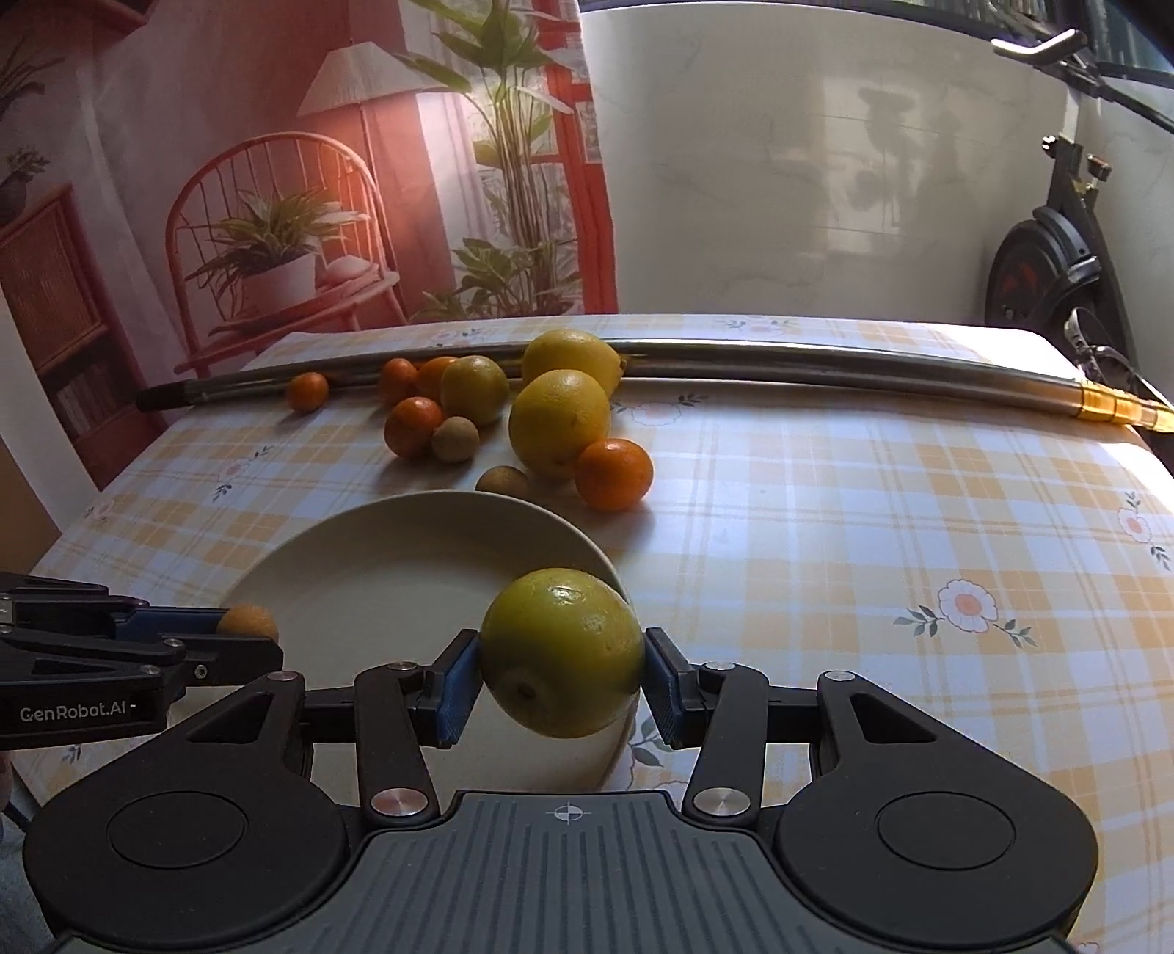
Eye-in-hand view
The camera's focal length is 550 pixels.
Could a parallel gripper set to 61 mm close around the large yellow-green citrus fruit @ x=563, y=652?
A. No
B. Yes
B
So how far away from us is the large yellow-green citrus fruit @ x=563, y=652 in this picture?
A. 393 mm
B. 724 mm
C. 116 mm
D. 214 mm
C
